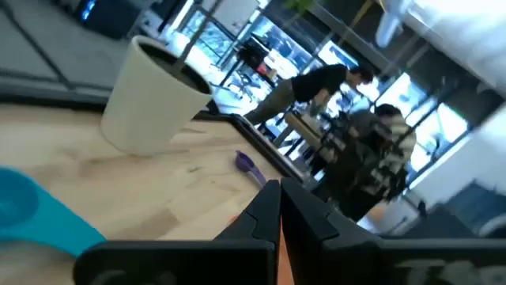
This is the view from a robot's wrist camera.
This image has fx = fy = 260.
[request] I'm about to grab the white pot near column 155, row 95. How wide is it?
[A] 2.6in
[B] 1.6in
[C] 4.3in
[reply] [C] 4.3in
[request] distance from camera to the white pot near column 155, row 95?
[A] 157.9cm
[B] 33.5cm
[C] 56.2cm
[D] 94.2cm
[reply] [B] 33.5cm
